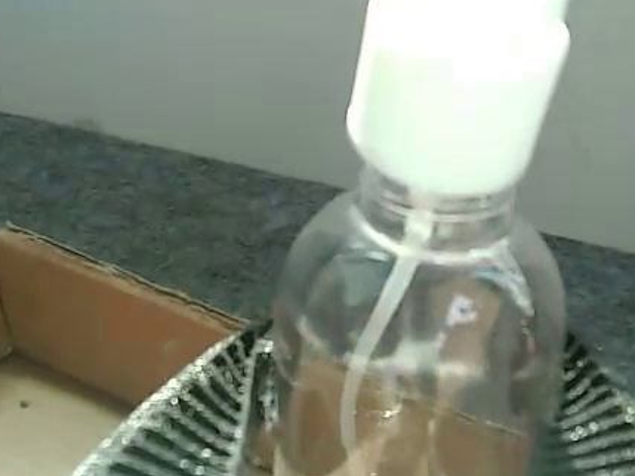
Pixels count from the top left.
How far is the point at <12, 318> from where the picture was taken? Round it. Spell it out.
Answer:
seven inches
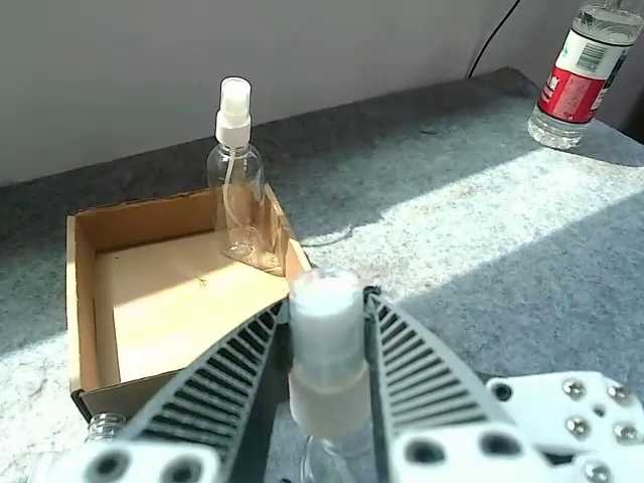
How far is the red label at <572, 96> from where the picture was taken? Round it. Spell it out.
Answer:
twenty inches
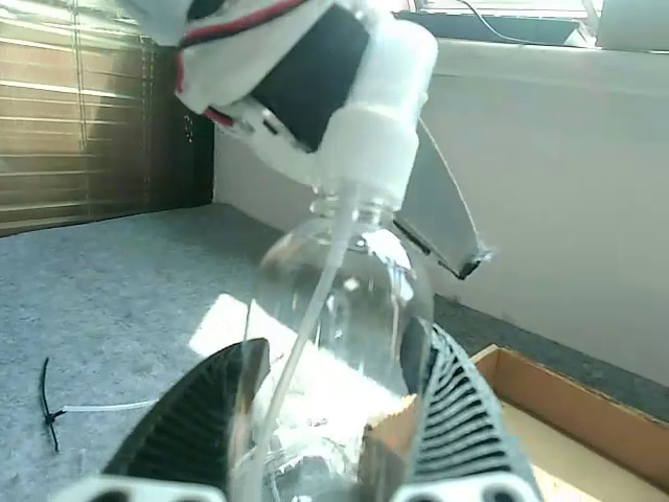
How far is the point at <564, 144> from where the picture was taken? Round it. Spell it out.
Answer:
seventeen inches
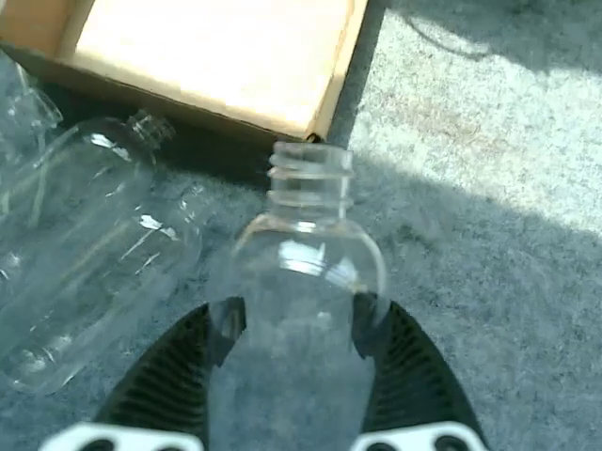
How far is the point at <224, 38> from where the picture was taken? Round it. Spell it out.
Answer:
nine inches
